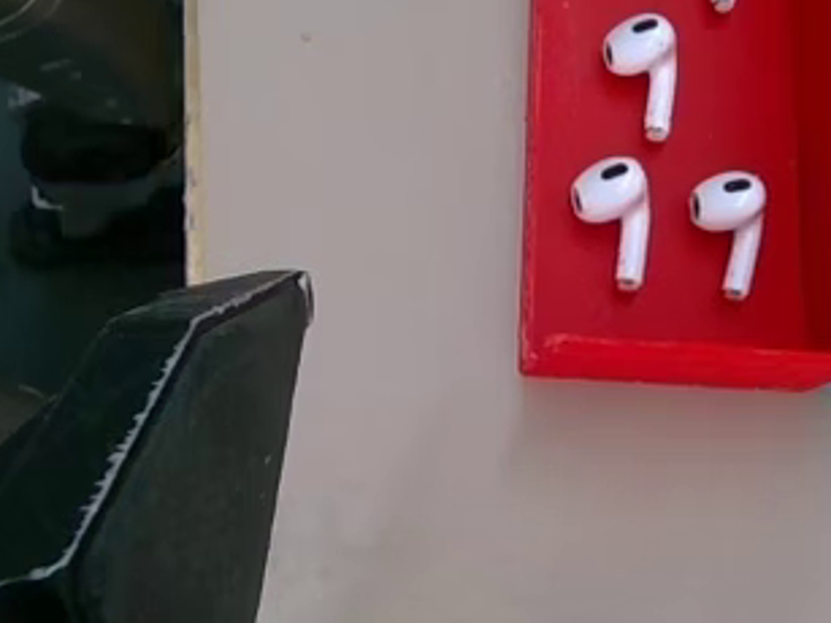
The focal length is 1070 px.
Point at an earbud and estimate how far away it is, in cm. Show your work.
Location: (729, 199)
Edge pixels: (728, 172), (728, 299)
Size in the image = 299 - 172 = 127 px
Real size ~ 3.1 cm
Depth = focal length * real size / size in the image = 1070 * 3.1 / 127 = 26.1 cm
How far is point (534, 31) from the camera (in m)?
0.270
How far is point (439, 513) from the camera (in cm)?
23.1
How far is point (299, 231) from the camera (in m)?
0.243
